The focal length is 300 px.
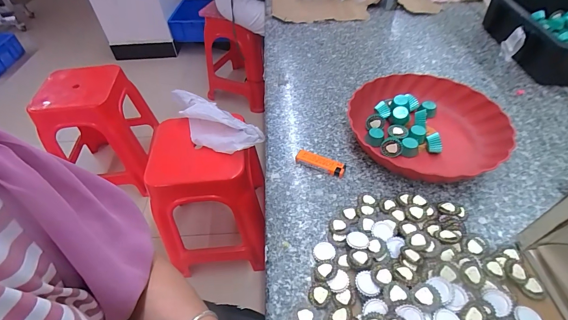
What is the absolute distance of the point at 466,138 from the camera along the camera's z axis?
1.704 feet

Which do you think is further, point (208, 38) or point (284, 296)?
point (208, 38)

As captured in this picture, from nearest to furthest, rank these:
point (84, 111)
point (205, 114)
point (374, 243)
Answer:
point (374, 243) < point (205, 114) < point (84, 111)

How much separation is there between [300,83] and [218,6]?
3.150ft

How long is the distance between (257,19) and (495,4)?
88.8 cm

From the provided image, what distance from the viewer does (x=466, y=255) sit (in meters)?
0.351

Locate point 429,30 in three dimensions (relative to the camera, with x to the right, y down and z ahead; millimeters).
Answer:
(374, -333, 783)

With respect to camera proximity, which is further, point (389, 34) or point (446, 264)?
point (389, 34)

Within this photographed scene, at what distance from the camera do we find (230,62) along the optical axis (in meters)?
2.024

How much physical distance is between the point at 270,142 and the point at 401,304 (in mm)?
321

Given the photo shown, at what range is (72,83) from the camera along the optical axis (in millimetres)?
1147

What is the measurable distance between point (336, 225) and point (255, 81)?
4.352 ft

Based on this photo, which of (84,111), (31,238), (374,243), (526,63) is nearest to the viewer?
(31,238)

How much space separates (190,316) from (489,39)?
33.82 inches

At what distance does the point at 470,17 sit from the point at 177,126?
890 mm

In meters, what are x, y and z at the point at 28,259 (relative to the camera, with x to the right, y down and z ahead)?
(-0.159, 0.062, 0.186)

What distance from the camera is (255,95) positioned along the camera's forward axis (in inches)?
65.79

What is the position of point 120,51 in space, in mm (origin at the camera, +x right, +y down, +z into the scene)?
(-1204, -793, 2201)

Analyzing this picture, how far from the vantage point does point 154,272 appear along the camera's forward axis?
1.064 feet

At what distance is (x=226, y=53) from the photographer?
6.620ft

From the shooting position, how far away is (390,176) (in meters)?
0.475

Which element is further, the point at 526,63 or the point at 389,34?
the point at 389,34

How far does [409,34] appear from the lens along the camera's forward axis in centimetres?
77.2
